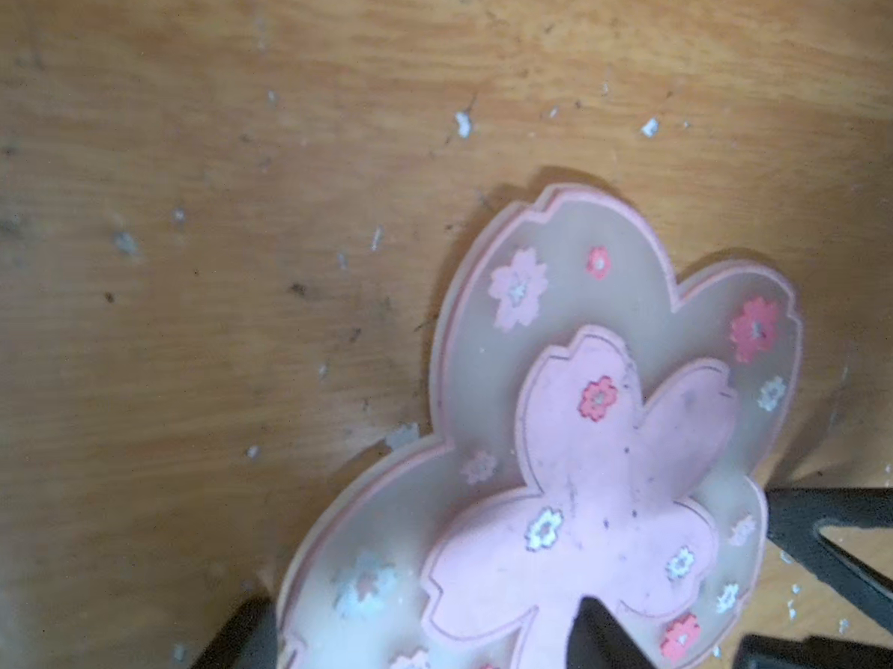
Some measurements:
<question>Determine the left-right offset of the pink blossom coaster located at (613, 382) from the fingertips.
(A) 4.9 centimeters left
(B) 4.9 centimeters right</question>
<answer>B</answer>
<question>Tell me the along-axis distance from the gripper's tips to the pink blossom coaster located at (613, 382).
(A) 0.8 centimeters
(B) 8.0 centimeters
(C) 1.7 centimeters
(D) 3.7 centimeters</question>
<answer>D</answer>
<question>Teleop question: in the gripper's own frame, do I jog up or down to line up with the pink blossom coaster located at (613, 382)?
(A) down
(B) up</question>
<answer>B</answer>
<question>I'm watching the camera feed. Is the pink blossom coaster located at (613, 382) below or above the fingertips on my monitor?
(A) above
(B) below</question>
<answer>A</answer>
